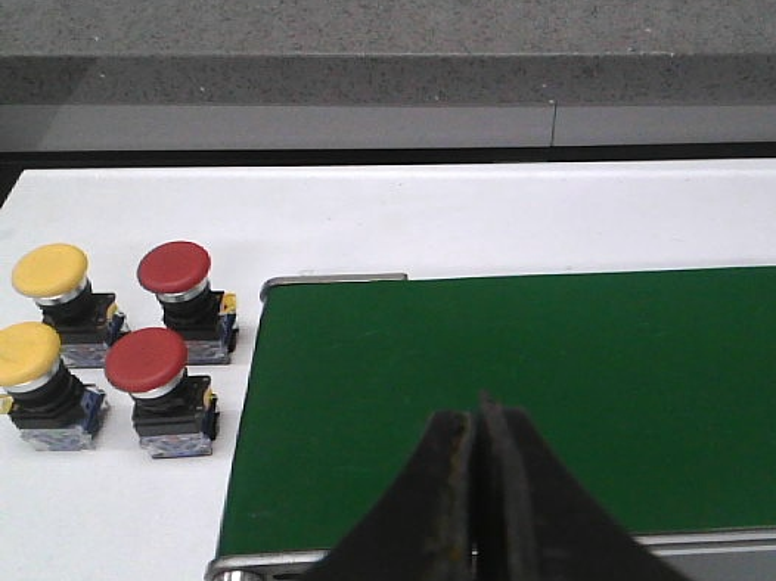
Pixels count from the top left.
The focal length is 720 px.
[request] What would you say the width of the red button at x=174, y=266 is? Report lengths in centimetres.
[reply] It measures about 3.7cm.
